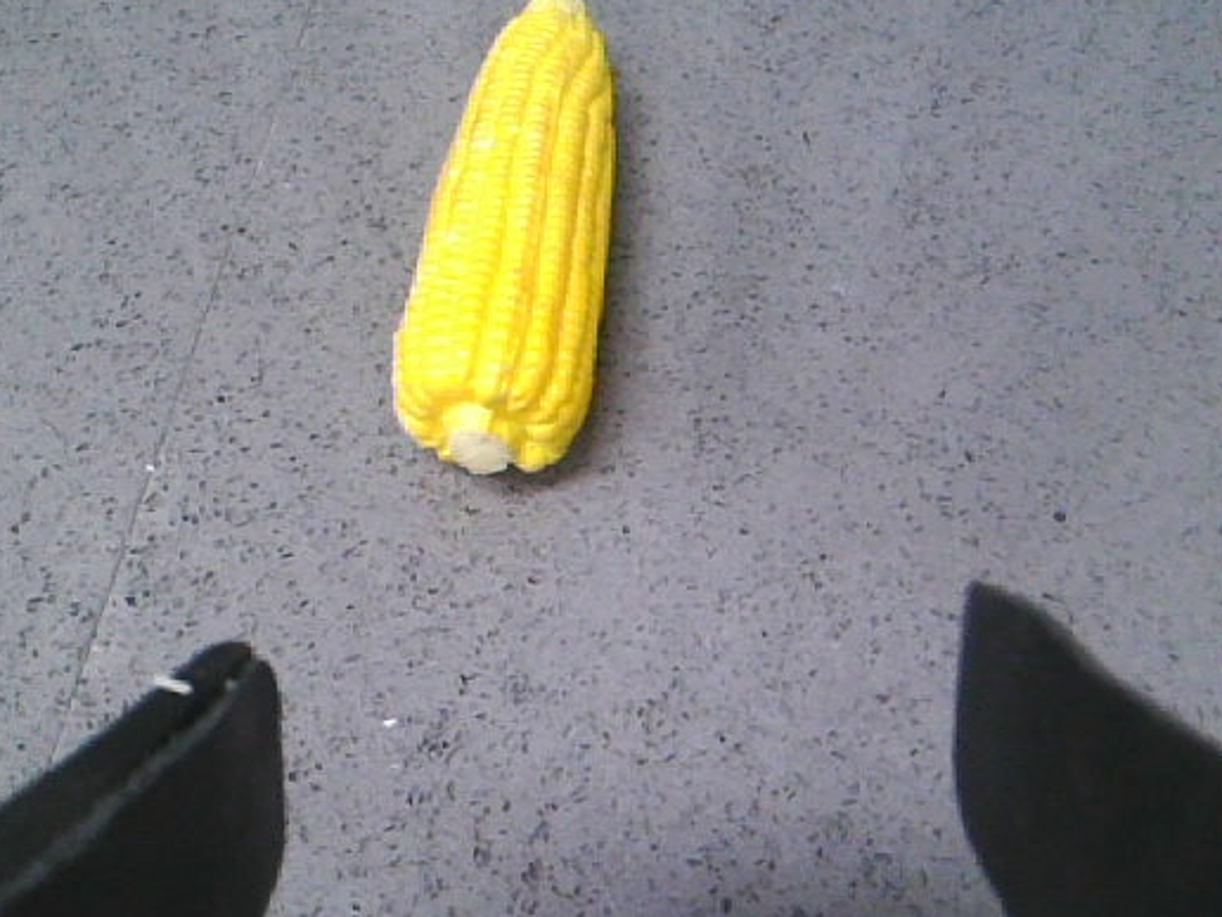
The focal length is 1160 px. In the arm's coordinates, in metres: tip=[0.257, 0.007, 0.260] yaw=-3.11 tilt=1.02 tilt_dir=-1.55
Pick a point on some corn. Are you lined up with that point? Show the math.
Corn: pixel (503, 309)
Going straight down, the gripper lands: below the picture
Offset right in the picture ≈ -0.027 m
Offset up in the picture ≈ 0.144 m
Picture right, in the arm's axes = (cos(yaw), sin(yaw)) = (cos(-3.11), sin(-3.11)) = (-1.000, -0.032)
Picture up, in the arm's axes = (-sin(yaw), cos(yaw)) = (0.032, -1.000)
Move = offset right * picture right + offset up * picture up = -0.027 * (-1.000, -0.032) + 0.144 * (0.032, -1.000) = (0.032, -0.143) m
Target = tip + move = (0.257, 0.007) + (0.032, -0.143) = (0.289, -0.136) m
Distance to move = sqrt(0.032^2 + (-0.143)^2) = 0.147 m
Lined up (within 0.02 m)? 0.147 >= 0.02, so no
